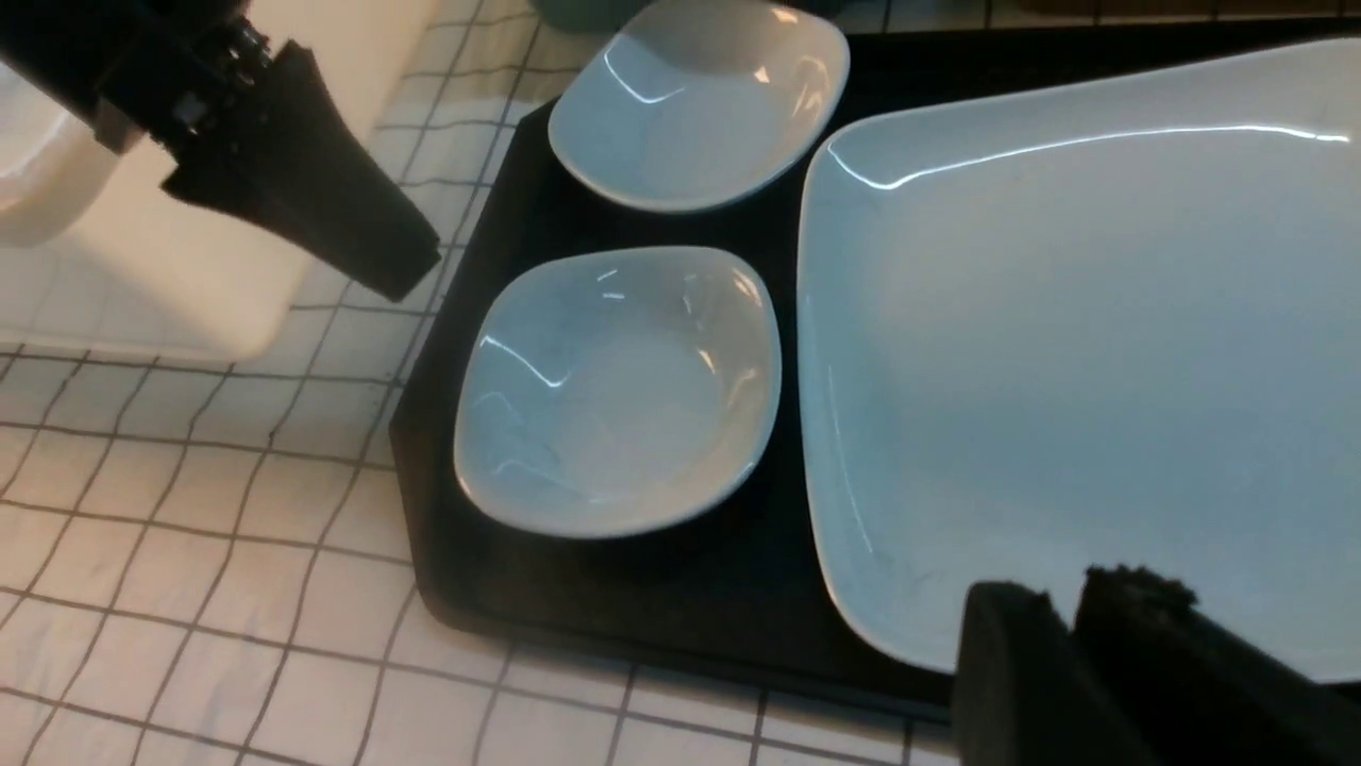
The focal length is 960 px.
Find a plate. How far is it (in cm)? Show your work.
Position in the image: (621, 381)
Opposite edges: (461, 392), (777, 392)
Size in pixels = 777 - 461 = 316 px
Physical size ≈ 12.7 cm
Depth = focal length · physical size / size in pixels = 960 · 12.7 / 316 = 38.6 cm
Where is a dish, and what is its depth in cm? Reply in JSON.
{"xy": [1079, 264], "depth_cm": 38.5}
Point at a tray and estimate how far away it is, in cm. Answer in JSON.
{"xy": [696, 597], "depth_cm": 35.7}
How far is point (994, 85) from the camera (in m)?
0.441
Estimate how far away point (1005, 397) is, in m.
0.365
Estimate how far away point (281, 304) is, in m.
0.479
